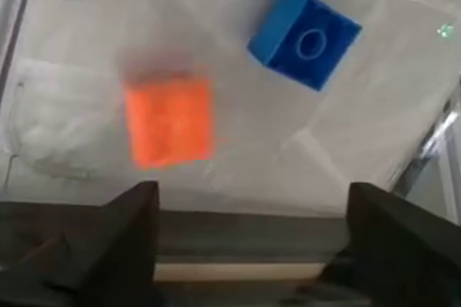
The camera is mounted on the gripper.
Is the orange block located at (167, 103)'s pixel column index in the image lower than the blue block located at (301, 41)'s?
Yes.
Looking through the camera, which side of the blue block located at (301, 41) does the orange block located at (167, 103) sit on, right or left?
Left.
